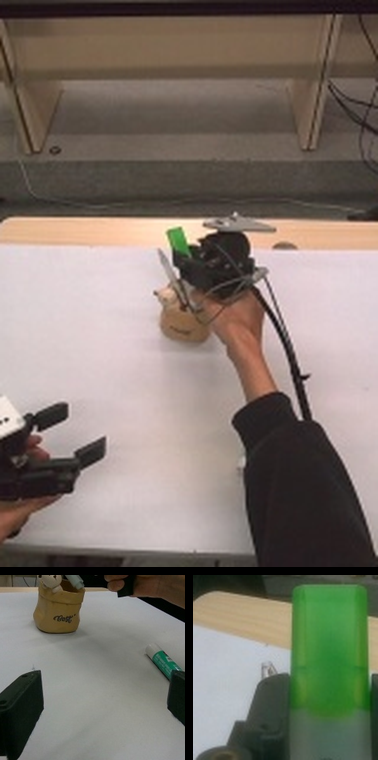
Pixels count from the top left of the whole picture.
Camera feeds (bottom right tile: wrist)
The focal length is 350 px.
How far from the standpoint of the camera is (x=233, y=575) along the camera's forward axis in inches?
48.83

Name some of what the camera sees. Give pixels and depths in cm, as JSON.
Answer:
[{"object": "green-capped highlighter", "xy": [329, 727], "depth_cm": 8.0}]

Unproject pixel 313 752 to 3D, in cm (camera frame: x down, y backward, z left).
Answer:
(2.0, -8.0, -0.7)

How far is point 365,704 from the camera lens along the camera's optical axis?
8.2 centimetres

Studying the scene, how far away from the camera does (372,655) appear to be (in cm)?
33.6

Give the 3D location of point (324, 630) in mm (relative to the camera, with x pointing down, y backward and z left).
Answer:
(-9, -87, -10)

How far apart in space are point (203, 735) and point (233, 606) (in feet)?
0.760

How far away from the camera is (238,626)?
0.427m

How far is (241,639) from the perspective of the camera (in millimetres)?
373

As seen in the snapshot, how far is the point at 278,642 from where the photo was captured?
38.5cm

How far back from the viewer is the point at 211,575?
1.167m

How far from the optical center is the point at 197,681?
0.337 metres
